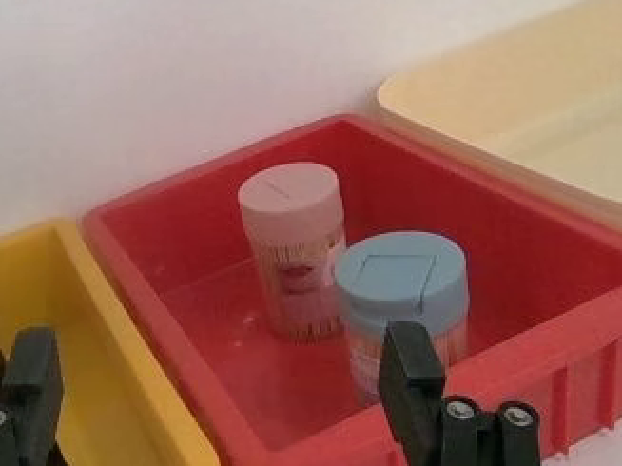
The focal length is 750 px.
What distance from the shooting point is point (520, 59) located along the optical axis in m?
0.561

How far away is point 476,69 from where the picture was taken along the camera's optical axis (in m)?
0.543

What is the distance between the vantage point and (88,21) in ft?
1.266

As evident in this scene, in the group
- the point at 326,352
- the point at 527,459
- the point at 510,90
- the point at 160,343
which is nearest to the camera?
the point at 527,459

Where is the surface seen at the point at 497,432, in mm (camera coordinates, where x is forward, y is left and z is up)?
(151, -36, -39)

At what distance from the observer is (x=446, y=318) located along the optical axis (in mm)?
292

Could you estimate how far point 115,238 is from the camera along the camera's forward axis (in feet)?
1.390

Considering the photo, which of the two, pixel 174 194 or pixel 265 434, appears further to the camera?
pixel 174 194

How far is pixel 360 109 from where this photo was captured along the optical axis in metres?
0.502

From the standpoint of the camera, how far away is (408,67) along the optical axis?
514 millimetres

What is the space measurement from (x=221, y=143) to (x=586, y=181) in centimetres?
24.3

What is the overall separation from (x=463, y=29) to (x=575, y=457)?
1.005 feet

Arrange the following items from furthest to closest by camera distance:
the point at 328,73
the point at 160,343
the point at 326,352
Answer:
the point at 328,73 → the point at 326,352 → the point at 160,343

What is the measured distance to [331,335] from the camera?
406 mm

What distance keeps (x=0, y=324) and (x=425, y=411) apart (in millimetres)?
324

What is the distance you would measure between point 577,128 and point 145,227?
33.4 cm

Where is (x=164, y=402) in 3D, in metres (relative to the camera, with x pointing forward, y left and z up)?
(0.270, 0.054, -0.063)

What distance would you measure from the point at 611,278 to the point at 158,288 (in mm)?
248

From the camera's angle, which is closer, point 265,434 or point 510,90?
point 265,434

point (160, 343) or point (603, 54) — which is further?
point (603, 54)

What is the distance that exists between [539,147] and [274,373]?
29.1 centimetres

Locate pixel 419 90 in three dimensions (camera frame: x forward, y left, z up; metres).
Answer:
(0.522, -0.070, 0.094)

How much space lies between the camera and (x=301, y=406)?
364 millimetres
